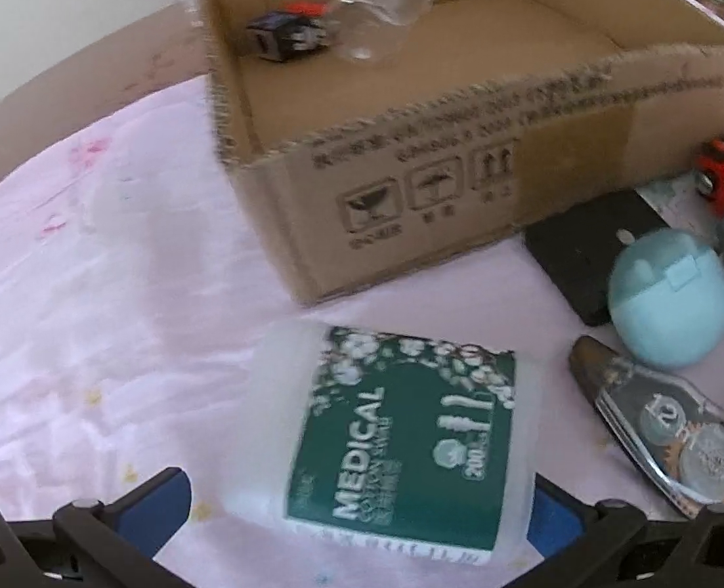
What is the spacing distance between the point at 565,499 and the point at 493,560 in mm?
25

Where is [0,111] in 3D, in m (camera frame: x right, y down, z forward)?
(-0.450, -0.251, 0.465)

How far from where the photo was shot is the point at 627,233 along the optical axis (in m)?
0.188

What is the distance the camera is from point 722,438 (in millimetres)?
131

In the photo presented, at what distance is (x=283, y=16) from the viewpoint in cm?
29.7

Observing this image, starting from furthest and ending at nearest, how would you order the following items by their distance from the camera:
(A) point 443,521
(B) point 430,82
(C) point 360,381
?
(B) point 430,82, (C) point 360,381, (A) point 443,521

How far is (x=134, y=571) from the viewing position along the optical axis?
0.063 m

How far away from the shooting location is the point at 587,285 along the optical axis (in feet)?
0.581

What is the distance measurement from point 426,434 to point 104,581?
8.2 centimetres

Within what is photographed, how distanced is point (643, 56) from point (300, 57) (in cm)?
23.1

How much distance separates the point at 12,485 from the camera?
0.544 ft

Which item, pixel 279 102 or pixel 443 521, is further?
pixel 279 102

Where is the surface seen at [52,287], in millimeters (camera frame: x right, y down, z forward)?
(-171, -9, 233)

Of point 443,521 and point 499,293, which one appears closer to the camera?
point 443,521

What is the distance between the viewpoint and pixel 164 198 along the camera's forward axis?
25.5cm

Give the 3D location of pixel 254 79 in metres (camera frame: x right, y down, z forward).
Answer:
(-0.070, -0.145, 0.301)

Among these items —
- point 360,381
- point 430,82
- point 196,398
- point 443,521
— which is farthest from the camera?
point 430,82

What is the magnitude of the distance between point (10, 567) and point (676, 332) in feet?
0.636

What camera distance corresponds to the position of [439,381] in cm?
12.6

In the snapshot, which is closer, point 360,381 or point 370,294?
point 360,381

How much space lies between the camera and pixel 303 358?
134 mm

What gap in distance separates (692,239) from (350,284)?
13.9 centimetres

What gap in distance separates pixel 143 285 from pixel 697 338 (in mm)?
237
